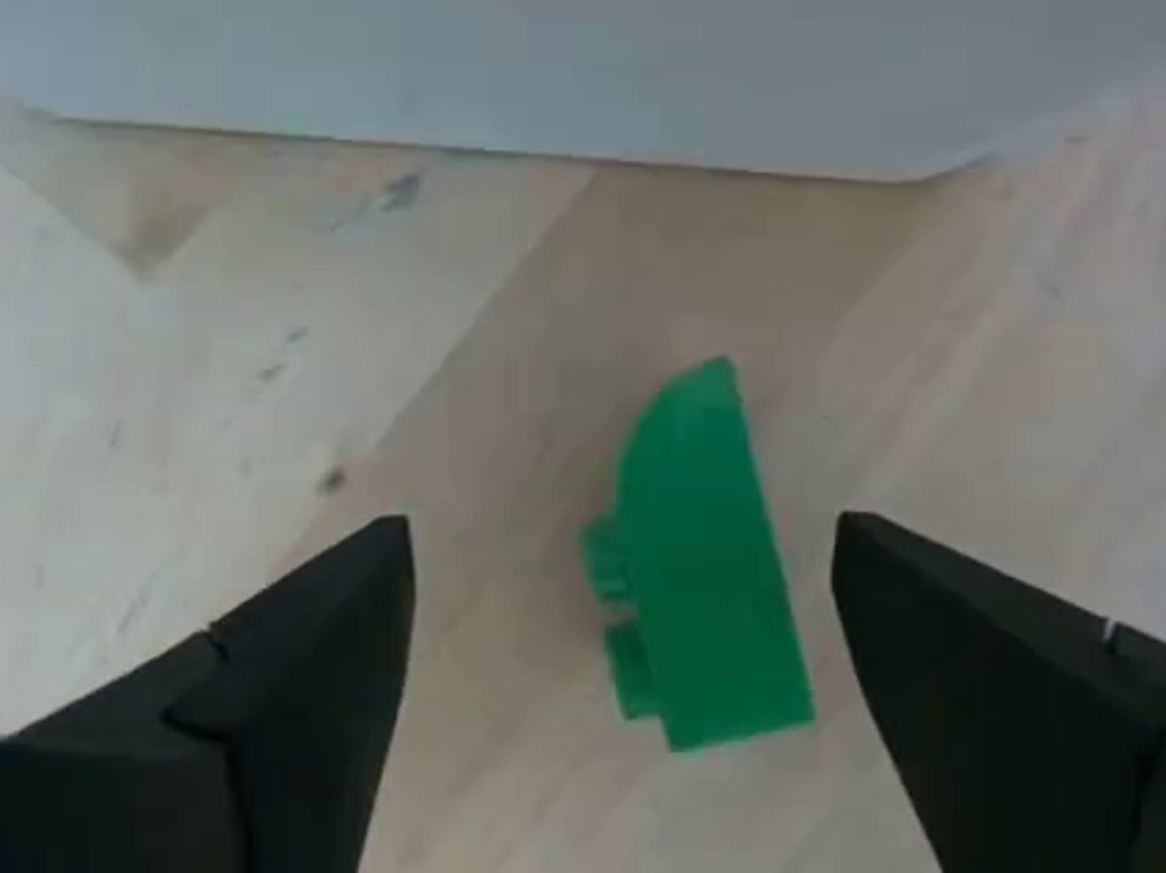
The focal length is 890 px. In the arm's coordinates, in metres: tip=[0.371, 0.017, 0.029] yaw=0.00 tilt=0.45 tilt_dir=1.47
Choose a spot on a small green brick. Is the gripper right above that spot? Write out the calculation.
Small green brick: at (707, 559)
Spot straight below the gripper: (599, 532)
Error right in the image ≈ 0.012 m
Error up in the image ≈ -0.003 m
Image right, in the arm's axes = (cos(yaw), sin(yaw)) = (cos(0.00), sin(0.00)) = (1.000, 0.000)
Image up, in the arm's axes = (-sin(yaw), cos(yaw)) = (0.000, 1.000)
Move = error right × image right + error up × image up = 0.012 × (1.000, 0.000) + (-0.003) × (0.000, 1.000) = (0.012, -0.003) m
Goal = tip + move = (0.371, 0.017) + (0.012, -0.003) = (0.383, 0.014) m
Length of the move = √(0.012² + (-0.003)²) = 0.012 m
Lined up (within 0.02 m)? 0.012 < 0.02, so yes
